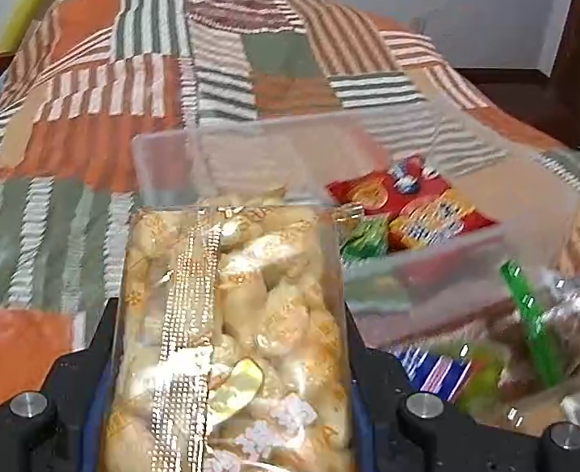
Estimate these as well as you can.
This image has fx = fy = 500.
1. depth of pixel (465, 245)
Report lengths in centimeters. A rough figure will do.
25 centimeters
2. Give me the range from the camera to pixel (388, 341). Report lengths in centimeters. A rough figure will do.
29 centimeters
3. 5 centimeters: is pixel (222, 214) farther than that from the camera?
yes
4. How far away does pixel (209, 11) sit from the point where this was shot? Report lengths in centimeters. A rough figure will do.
69 centimeters
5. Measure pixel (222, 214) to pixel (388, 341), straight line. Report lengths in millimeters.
202 millimeters
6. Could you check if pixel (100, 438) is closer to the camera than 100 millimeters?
yes
